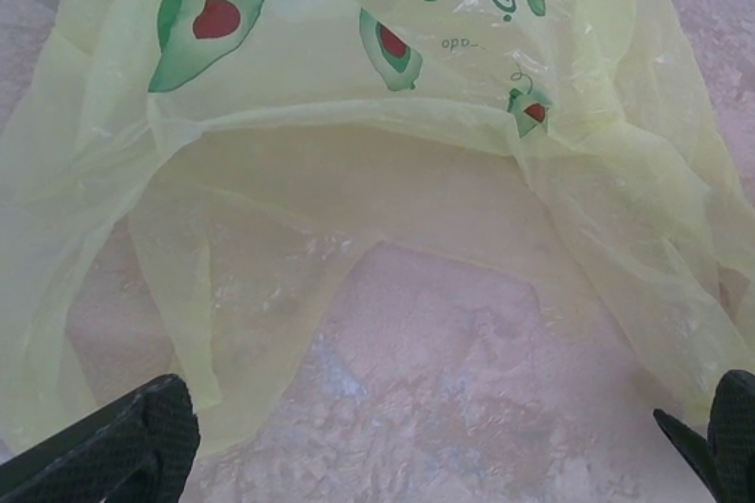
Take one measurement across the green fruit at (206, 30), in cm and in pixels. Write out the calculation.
True size ≈ 3.4 cm
Edges: (156, 25), (247, 35)
Size in pixels = √((247 - 156)² + (35 - 25)²) = 92 px
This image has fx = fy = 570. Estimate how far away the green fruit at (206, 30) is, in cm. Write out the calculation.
Distance from the camera = focal length · true size / size in pixels = 570 · 3.4 / 92 = 21.1 cm
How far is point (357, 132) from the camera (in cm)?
29.3
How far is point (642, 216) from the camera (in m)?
0.319
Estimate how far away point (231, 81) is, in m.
0.228
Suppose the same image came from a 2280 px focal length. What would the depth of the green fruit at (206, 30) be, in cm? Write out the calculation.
Distance from the camera = focal length · true size / size in pixels = 2280 · 3.4 / 92 = 84.3 cm
